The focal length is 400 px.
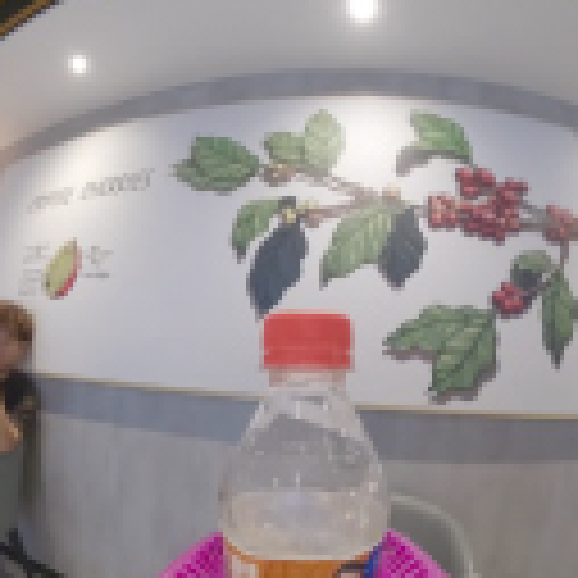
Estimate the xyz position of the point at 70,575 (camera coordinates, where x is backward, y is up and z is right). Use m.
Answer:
(-1.268, -1.248, -1.057)

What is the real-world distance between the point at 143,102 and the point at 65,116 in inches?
21.96

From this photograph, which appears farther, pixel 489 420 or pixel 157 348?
pixel 157 348

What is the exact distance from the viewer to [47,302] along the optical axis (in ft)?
4.987

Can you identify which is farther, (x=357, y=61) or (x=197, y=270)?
(x=357, y=61)

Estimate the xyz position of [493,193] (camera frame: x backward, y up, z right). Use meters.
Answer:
(-1.269, 0.376, 0.716)

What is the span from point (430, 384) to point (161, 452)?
97.3 centimetres

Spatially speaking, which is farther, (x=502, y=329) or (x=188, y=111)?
(x=188, y=111)

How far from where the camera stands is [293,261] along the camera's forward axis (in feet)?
4.360

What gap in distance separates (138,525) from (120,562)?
0.226 m

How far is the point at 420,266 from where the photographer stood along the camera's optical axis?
1.248 m

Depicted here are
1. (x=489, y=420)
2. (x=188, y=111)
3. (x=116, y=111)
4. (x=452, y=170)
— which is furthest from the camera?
(x=116, y=111)

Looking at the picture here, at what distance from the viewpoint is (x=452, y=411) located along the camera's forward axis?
3.678 feet

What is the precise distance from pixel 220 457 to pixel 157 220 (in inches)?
36.07

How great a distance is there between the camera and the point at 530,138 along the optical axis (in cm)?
130.5

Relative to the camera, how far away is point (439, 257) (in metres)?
1.245

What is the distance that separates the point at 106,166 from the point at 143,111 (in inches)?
12.58

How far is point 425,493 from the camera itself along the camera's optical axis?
109.0 centimetres

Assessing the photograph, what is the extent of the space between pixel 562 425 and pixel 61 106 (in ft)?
8.898

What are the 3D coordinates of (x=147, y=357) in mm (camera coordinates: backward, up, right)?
(-1356, -228, -508)

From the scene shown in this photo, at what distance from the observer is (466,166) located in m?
1.312

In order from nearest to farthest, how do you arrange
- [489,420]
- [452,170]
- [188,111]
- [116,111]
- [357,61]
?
[489,420] → [452,170] → [357,61] → [188,111] → [116,111]

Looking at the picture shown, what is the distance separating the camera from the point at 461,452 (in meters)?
1.102
